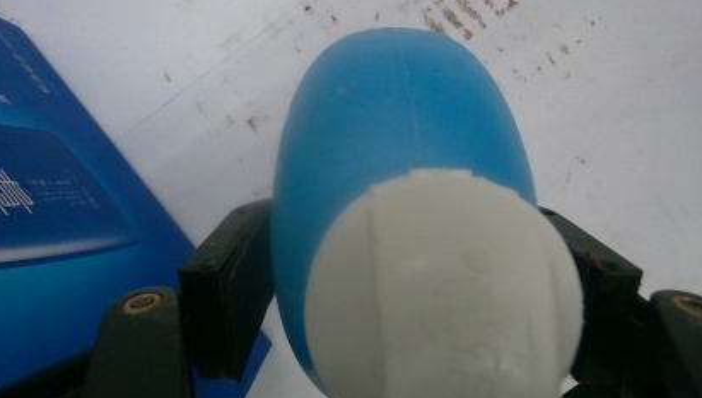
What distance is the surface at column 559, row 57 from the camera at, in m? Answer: 0.225 m
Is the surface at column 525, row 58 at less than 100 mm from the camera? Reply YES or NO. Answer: NO
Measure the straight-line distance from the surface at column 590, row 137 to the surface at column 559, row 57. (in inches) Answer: 2.1 in
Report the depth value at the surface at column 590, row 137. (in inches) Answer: 9.0 in
